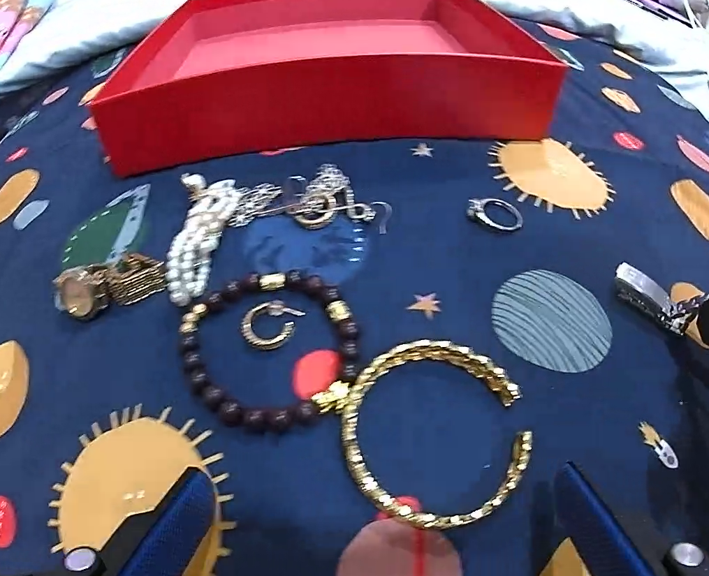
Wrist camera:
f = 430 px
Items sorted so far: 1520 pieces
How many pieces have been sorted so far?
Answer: So far, 1520 pieces have been sorted.
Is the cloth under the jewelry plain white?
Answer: No, the cloth is dark blue with a colorful space-like print.
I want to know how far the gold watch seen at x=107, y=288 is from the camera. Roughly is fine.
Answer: 153 millimeters from the camera.
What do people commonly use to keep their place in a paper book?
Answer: A bookmark
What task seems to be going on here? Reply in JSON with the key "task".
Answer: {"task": "sorting or putting away jewelry"}
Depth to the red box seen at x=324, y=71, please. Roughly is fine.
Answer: About 181 millimeters.
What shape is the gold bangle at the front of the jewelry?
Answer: It is a round, open ring with a gap on one side.
